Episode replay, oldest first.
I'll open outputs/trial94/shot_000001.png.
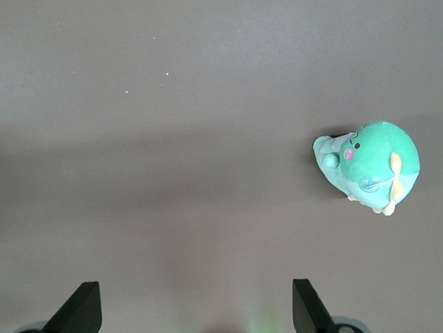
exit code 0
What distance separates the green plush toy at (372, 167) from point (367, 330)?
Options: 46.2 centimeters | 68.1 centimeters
46.2 centimeters
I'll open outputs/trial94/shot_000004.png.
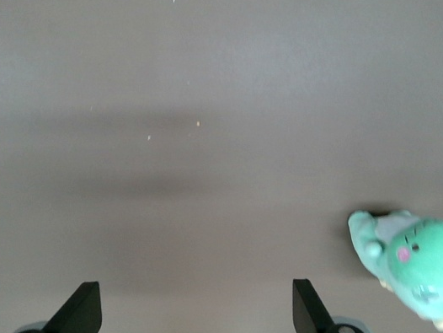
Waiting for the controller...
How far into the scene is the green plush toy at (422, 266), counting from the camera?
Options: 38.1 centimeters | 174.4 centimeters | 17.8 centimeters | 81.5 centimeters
38.1 centimeters
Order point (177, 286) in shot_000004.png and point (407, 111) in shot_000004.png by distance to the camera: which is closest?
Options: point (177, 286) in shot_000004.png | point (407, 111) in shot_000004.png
point (407, 111) in shot_000004.png
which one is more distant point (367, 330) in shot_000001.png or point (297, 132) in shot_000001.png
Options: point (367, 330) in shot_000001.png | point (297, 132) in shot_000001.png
point (367, 330) in shot_000001.png
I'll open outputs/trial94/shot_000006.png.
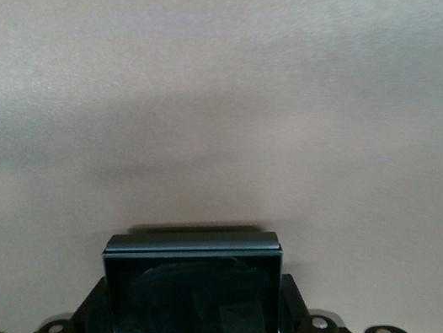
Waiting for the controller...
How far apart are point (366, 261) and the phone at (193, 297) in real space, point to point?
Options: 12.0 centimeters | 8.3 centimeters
8.3 centimeters
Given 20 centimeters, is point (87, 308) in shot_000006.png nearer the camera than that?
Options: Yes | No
Yes
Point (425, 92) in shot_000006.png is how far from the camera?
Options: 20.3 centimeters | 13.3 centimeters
13.3 centimeters
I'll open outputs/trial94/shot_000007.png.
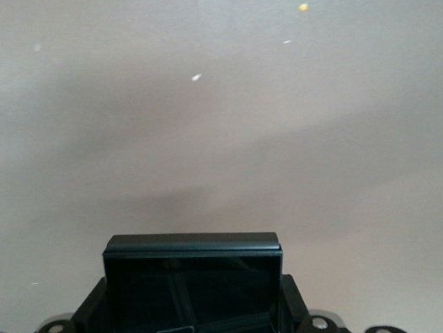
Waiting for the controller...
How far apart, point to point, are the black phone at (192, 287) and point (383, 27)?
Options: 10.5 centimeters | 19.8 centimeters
19.8 centimeters
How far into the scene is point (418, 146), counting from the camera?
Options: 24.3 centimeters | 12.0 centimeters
24.3 centimeters
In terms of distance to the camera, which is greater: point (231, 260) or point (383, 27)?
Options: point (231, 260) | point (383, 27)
point (383, 27)
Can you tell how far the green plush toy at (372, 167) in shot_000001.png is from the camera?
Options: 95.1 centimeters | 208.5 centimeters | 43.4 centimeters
43.4 centimeters
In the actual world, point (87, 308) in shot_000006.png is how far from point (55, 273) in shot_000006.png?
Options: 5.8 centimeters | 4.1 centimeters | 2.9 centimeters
4.1 centimeters
